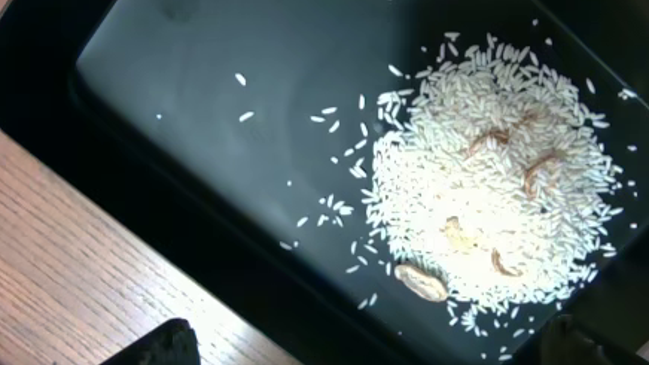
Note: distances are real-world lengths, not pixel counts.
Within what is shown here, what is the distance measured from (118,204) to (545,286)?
0.631ft

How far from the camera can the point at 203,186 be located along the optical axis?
23.2 cm

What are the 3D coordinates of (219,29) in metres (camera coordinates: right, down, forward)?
(-0.045, -0.067, 0.214)

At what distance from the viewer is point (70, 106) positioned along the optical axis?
0.748ft

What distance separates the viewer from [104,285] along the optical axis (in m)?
0.255

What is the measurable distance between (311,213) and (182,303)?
0.275 feet

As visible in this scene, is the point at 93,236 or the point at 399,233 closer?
the point at 399,233

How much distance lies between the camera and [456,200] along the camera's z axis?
213 mm

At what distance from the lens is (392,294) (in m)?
0.233

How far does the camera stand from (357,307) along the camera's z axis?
0.778ft

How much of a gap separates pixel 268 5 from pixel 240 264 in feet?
0.378

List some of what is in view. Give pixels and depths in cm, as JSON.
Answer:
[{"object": "black tray", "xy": [155, 37], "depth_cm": 21.9}, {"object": "rice scraps", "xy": [491, 186], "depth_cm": 20.8}]

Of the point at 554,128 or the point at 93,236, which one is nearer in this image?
the point at 554,128

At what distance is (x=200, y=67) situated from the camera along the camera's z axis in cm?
21.9

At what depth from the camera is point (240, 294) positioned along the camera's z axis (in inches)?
8.19

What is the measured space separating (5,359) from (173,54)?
0.620ft

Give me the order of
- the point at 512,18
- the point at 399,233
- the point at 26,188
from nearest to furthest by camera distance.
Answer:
the point at 512,18, the point at 399,233, the point at 26,188

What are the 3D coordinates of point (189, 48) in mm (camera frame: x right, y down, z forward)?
(-59, -59, 218)
